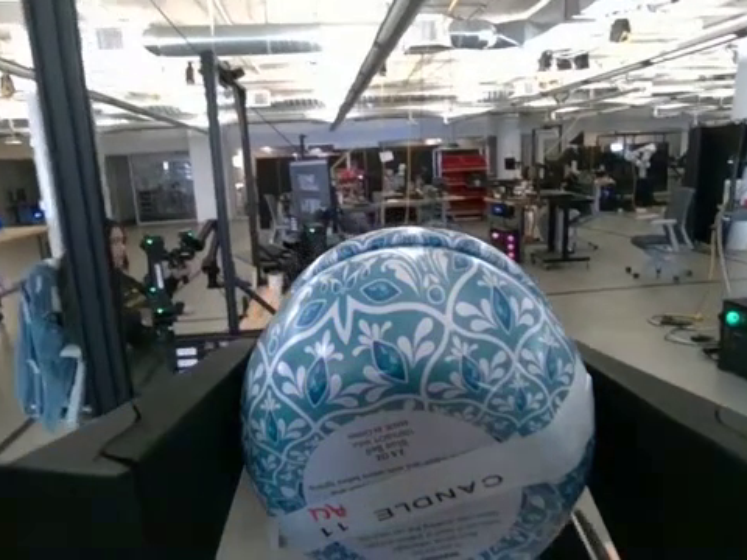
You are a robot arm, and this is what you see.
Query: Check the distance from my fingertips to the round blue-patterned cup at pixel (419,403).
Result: 3.2 cm
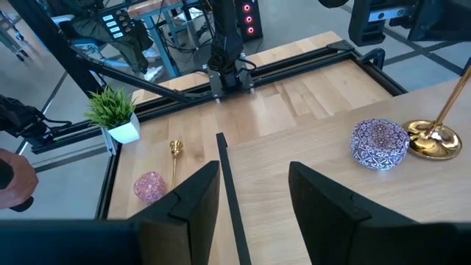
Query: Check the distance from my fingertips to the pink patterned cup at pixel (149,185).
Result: 44.9 cm
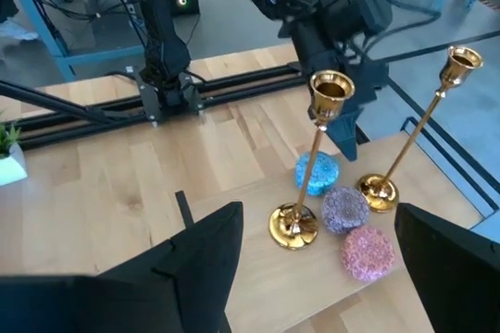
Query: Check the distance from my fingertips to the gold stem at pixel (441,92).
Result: 24.5 cm
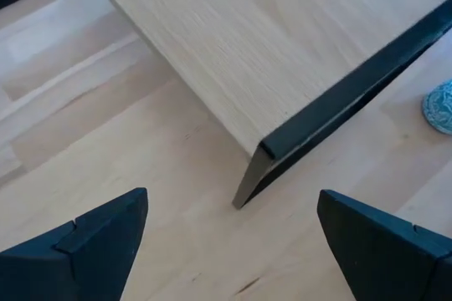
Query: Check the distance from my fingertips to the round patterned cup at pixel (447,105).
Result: 32.6 cm
